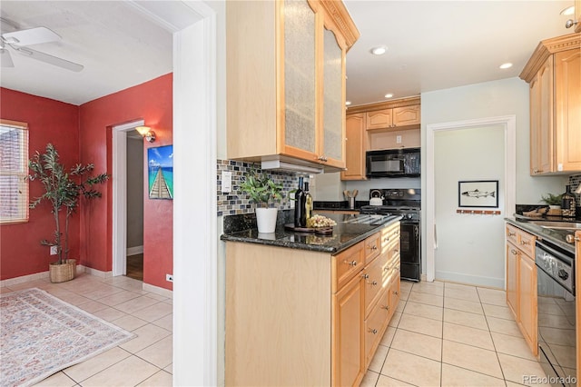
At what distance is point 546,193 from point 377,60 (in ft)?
7.76

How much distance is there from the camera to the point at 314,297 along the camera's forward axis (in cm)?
128

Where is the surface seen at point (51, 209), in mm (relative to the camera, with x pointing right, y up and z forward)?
(-3327, -221, 3918)

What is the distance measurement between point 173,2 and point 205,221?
3.50 feet

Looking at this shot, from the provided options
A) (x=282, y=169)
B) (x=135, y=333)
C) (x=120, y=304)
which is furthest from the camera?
(x=120, y=304)

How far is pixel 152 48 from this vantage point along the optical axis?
255 centimetres

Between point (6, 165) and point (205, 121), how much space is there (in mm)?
3744

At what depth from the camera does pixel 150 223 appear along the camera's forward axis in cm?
334

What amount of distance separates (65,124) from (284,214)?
3.89m

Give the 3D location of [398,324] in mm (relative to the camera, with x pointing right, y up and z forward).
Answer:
(937, -1143, 2455)

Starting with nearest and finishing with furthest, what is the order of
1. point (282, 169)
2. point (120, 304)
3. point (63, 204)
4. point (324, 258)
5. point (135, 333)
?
point (324, 258), point (282, 169), point (135, 333), point (120, 304), point (63, 204)

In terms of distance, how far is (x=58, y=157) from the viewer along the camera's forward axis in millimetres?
3924

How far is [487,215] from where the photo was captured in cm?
371

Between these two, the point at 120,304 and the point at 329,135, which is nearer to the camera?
the point at 329,135

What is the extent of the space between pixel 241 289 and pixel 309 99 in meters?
1.15

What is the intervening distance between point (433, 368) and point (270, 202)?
1.55 meters

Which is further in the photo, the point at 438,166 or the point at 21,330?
the point at 438,166

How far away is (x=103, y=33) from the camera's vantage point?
7.57ft

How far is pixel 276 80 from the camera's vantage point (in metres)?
1.42

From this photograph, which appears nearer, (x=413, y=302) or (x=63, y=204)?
(x=413, y=302)

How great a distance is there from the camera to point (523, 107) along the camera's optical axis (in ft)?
10.5

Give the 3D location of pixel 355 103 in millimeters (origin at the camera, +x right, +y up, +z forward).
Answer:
(960, 1336, 4168)

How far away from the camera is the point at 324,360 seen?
125 centimetres
